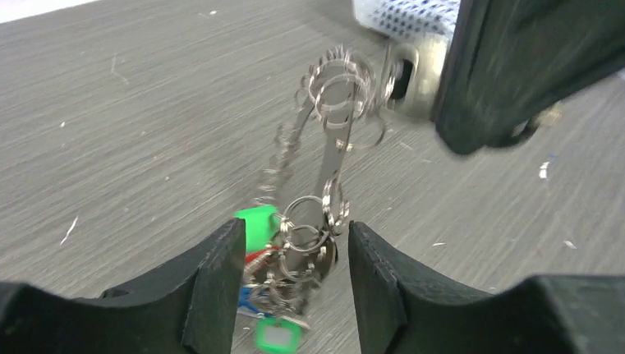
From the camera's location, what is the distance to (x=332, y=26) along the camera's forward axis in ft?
1.655

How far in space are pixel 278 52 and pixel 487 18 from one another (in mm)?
387

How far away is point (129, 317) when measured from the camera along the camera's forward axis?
0.163 feet

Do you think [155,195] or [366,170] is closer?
[155,195]

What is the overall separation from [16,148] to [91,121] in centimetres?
6.5

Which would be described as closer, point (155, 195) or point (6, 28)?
point (155, 195)

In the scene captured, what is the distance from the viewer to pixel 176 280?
0.267 ft

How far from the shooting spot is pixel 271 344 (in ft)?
0.667

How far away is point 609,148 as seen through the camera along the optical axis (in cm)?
41.4

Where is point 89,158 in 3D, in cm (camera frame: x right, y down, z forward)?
(-19.8, -1.6, 30.8)

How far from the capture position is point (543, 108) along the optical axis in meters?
0.094

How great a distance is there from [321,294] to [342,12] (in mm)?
433

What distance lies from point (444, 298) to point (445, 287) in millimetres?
11

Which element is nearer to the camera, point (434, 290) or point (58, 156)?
point (434, 290)

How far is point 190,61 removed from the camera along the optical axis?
0.415 m

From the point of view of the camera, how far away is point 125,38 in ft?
1.400

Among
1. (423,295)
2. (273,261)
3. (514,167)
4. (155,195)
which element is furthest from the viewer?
(514,167)

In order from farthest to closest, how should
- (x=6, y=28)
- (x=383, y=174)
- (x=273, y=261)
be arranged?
(x=6, y=28) > (x=383, y=174) > (x=273, y=261)

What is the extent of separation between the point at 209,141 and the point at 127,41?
198 mm

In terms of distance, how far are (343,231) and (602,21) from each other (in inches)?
9.10

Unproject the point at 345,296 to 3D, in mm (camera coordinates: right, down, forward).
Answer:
(24, 88, 261)

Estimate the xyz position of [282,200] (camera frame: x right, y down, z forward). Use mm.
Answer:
(-26, 21, 307)

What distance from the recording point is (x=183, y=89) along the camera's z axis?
38.1 cm
